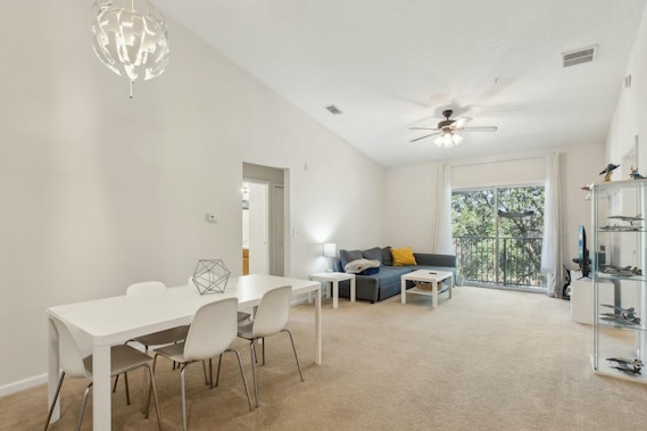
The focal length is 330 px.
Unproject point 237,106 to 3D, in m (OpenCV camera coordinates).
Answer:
(-1.15, -1.45, 4.42)

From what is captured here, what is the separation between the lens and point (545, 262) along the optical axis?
5970 mm

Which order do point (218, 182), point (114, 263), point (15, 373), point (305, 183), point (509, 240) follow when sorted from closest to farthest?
point (15, 373) → point (114, 263) → point (218, 182) → point (305, 183) → point (509, 240)

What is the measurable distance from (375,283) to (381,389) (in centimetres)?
289

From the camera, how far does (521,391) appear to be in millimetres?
2503

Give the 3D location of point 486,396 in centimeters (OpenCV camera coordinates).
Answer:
(121, 135, 243)

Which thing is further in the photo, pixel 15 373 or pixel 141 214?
pixel 141 214

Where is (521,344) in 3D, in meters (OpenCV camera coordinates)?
(2.14, 1.39, 3.55)

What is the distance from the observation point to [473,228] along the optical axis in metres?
7.15

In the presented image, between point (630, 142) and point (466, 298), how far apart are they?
10.6 feet

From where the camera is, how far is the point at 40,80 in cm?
277

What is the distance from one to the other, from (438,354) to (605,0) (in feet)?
11.1

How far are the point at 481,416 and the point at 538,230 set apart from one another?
5.37 metres

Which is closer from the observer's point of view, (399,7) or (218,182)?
(399,7)

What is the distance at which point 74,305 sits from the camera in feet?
7.08

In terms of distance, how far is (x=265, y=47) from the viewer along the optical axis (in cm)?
393

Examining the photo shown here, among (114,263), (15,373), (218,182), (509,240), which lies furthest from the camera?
(509,240)

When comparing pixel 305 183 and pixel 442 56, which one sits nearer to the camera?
pixel 442 56

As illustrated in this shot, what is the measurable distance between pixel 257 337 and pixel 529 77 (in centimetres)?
408

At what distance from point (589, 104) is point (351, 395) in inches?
193

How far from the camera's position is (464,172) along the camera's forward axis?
7149 mm

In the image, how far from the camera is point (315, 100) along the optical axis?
506cm

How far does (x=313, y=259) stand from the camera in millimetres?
5685
